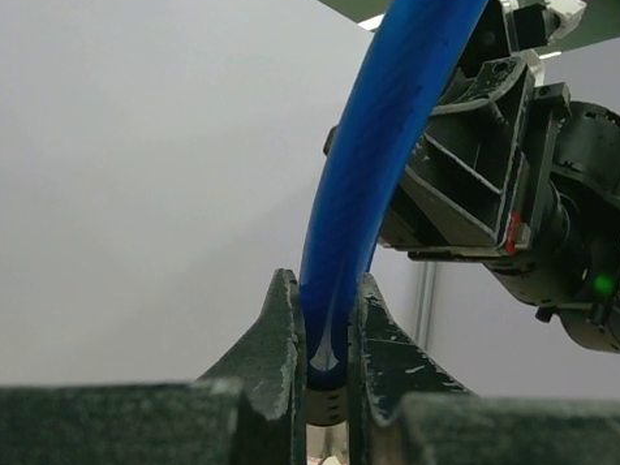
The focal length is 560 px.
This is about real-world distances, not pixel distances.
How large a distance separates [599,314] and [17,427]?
0.342 m

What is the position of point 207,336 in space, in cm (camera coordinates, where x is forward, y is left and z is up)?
(86.1, 15.3, -15.6)

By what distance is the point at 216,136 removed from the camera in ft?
2.829

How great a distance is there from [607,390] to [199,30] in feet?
2.762

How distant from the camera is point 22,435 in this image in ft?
0.111

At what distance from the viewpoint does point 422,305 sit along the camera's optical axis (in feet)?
3.778

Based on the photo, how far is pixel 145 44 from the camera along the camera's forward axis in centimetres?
79.0

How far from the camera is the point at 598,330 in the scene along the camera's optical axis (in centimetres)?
33.1

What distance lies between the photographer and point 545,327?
96.9cm

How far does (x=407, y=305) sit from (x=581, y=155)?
84.3cm

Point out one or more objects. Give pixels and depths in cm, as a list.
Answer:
- blue tube [395,93]: 8.4 cm

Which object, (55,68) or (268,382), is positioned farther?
(55,68)

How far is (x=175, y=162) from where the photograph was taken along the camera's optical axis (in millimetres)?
822

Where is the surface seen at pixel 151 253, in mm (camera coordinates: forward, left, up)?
(803, 222, -29)

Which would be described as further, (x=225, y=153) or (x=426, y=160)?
(x=225, y=153)

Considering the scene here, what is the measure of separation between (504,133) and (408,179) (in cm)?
7.1

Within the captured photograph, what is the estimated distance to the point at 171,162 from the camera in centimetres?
81.8

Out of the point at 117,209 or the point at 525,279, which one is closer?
the point at 525,279
